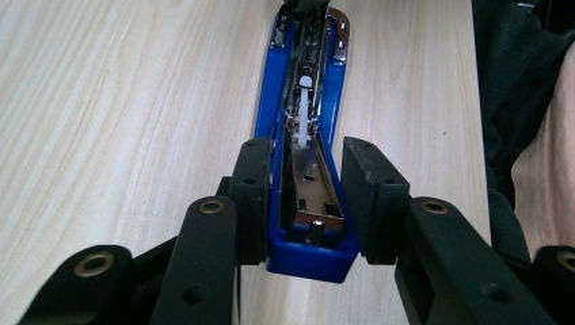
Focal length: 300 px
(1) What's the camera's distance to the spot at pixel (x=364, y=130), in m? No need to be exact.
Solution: It's 0.20 m away.
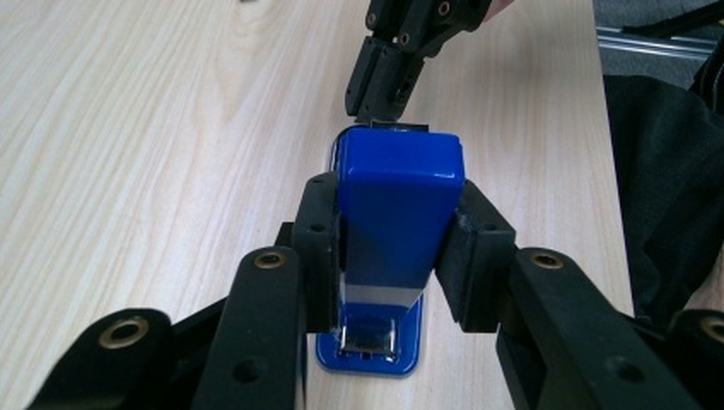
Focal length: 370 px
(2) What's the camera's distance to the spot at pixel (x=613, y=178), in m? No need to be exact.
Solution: It's 0.22 m away.
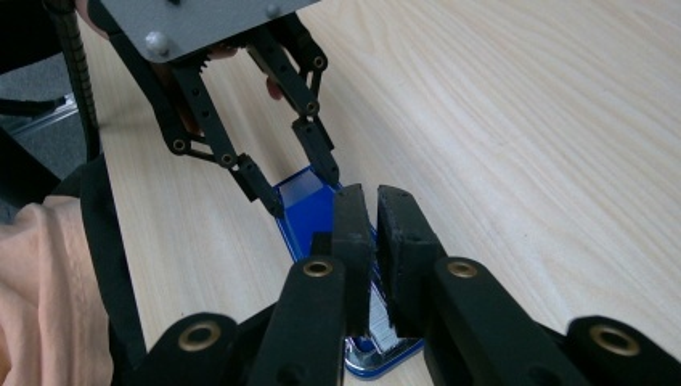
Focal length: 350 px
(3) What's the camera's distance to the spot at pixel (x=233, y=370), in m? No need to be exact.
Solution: It's 0.05 m away.
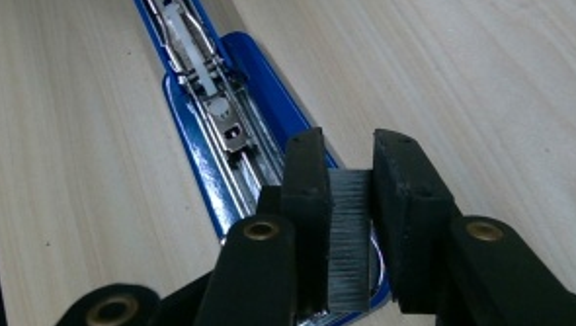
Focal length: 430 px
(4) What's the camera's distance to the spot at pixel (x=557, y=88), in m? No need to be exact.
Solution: It's 0.17 m away.
